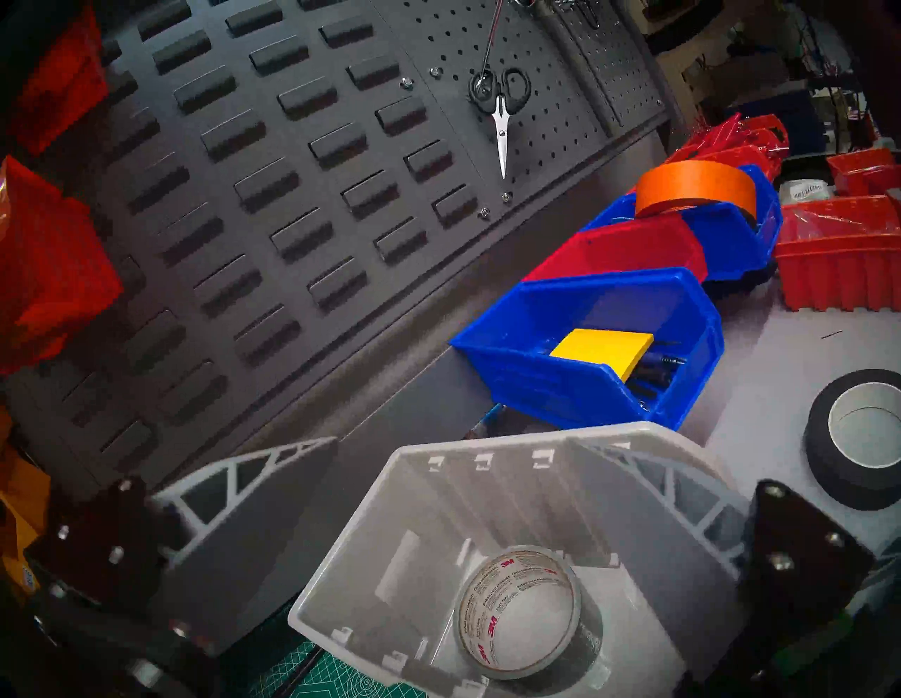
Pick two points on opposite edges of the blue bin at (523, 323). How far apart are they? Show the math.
Actual size: about 19.5 cm
Opposite edges: (472, 364), (723, 345)
Size in pixels = sqrt((723 - 472)^2 + (364 - 345)^2) = 252 px
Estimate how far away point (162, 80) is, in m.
0.208
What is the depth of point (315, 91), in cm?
27.0
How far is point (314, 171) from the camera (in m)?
0.279
